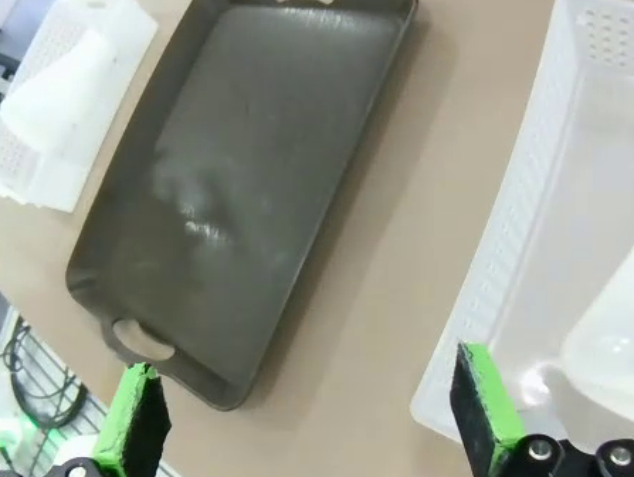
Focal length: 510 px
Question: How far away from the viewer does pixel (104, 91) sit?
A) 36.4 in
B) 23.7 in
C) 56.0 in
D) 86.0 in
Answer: B

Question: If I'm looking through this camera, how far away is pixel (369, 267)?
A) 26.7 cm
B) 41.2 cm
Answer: B

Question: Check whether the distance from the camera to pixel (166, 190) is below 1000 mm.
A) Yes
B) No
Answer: A

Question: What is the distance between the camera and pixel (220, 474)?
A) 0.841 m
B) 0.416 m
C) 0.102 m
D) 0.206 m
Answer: B

